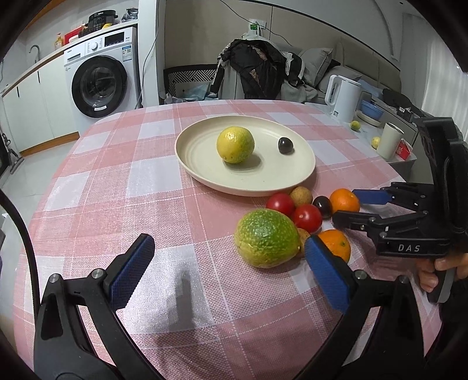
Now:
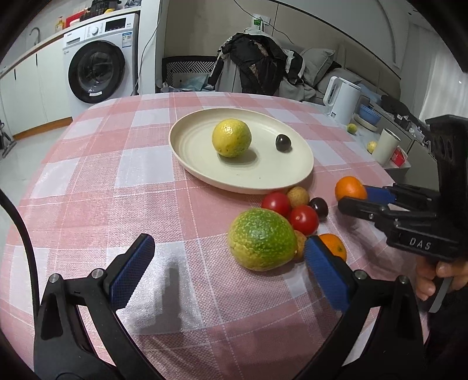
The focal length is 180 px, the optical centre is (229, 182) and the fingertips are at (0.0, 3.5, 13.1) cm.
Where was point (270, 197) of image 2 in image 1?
[273, 198]
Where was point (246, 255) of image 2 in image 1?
[251, 253]
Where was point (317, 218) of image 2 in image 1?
[320, 216]
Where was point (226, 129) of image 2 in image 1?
[230, 137]
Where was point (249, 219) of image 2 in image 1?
[252, 219]
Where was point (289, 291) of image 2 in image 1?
[296, 287]
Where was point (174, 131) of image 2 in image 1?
[179, 141]
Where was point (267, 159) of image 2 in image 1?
[270, 162]
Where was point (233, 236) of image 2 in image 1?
[238, 236]
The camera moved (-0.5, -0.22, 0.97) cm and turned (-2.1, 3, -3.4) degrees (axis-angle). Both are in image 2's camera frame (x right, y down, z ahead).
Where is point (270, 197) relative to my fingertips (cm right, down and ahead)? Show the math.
In image 1: (273, 198)
Lens distortion: small
Corrected for the turn = (273, 198) rotated by (2.1, -3, 3.4) degrees = (262, 193)
Parallax in x = 262 − 270 = -8 px, too small to triangulate
Depth by eye ≈ 16.5 cm
Right of the camera = (x − centre x) × depth / focal length = (270 − 229) × 16.5 / 180 = 3.8 cm
Down from the camera = (y − centre y) × depth / focal length = (197 − 182) × 16.5 / 180 = 1.4 cm
Offset = (right, down, depth) − fingertips = (3.8, 1.4, 16.5) − (0.0, 3.5, 13.1) = (3.8, -2.1, 3.4) cm
Would closing now pinch that exact spot? no
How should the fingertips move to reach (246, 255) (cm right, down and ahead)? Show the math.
In image 1: (251, 253)
Lens distortion: small
Corrected for the turn = (251, 253) rotated by (2.1, -3, 3.4) degrees = (237, 246)
Parallax in x = 237 − 246 = -9 px, too small to triangulate
Depth by eye ≈ 11.2 cm
Right of the camera ≈ 1.2 cm
Down from the camera ≈ 4.8 cm
Offset = (right, down, depth) − fingertips = (1.2, 4.8, 11.2) − (0.0, 3.5, 13.1) = (1.2, 1.3, -1.9) cm
Would closing now pinch that exact spot? yes
